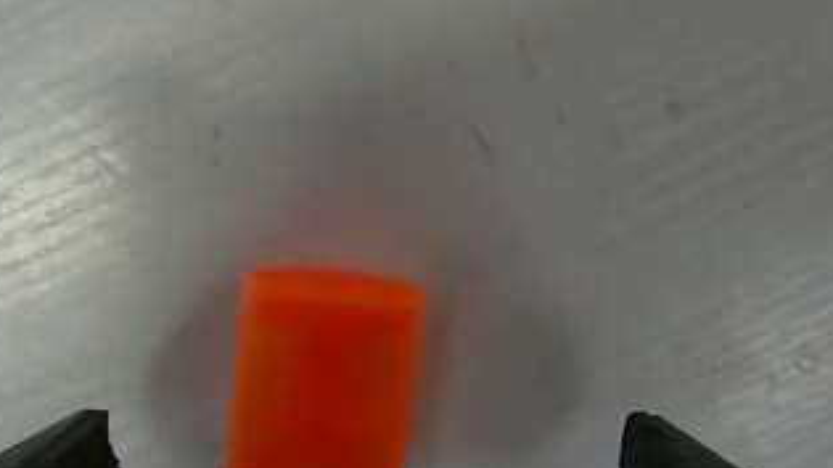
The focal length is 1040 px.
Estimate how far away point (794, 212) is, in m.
0.156
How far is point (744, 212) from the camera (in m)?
0.156
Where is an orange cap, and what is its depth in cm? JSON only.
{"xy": [334, 339], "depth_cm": 14.5}
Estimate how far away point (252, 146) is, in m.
0.152
